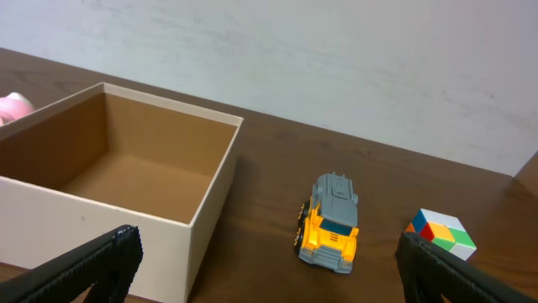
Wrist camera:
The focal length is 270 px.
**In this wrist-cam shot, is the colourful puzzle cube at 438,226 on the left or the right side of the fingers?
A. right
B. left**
A. right

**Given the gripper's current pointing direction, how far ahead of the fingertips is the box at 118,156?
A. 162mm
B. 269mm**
B. 269mm

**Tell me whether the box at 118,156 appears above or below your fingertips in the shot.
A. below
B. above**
B. above

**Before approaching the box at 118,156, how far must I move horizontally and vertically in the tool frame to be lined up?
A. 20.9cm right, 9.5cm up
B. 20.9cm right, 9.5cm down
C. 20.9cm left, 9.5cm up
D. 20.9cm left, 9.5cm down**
D. 20.9cm left, 9.5cm down

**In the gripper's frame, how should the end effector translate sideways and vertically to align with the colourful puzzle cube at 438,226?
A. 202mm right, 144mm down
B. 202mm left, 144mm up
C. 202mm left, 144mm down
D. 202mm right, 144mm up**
A. 202mm right, 144mm down

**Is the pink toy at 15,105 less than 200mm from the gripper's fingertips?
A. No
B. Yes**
A. No

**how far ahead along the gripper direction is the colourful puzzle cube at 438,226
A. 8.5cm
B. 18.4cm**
B. 18.4cm

